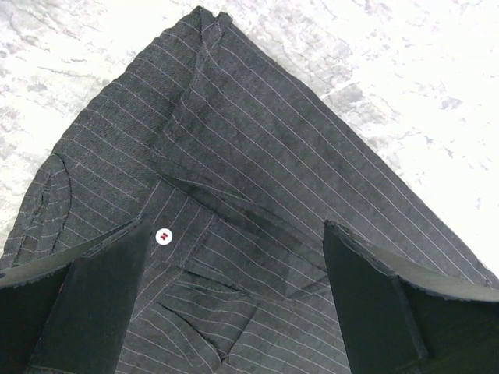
**Question:** Which direction, left or right, do you sweep the small white button seen at <164, 235> to get it farther from the gripper, as the camera sees it?
A. right B. left
**Answer:** B. left

**Question:** Dragging the small white button seen at <164, 235> to the left in the image: toward the centre or away from the centre?
A. away from the centre B. toward the centre
**Answer:** A. away from the centre

